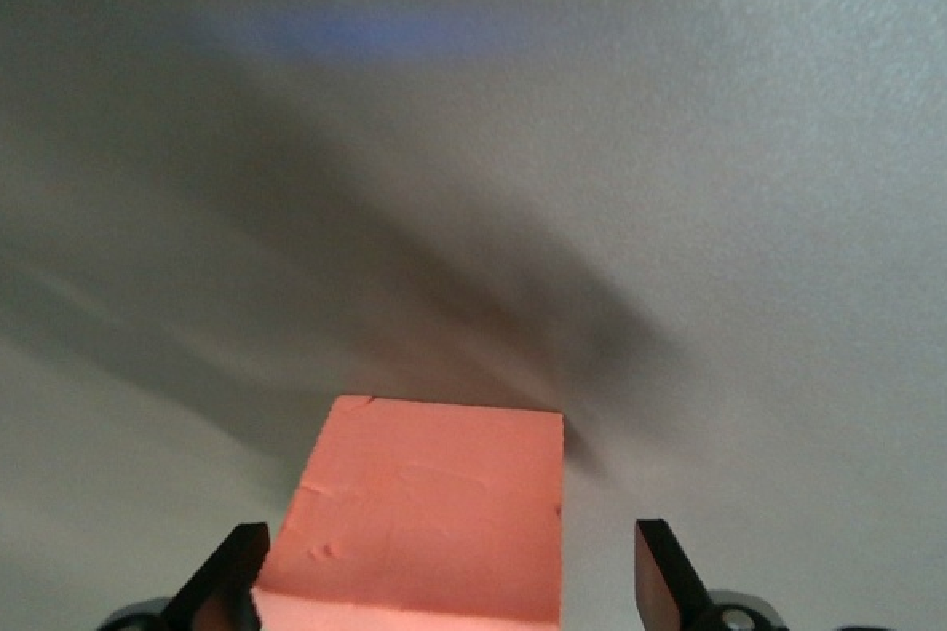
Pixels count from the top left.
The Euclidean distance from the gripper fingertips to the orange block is five centimetres.
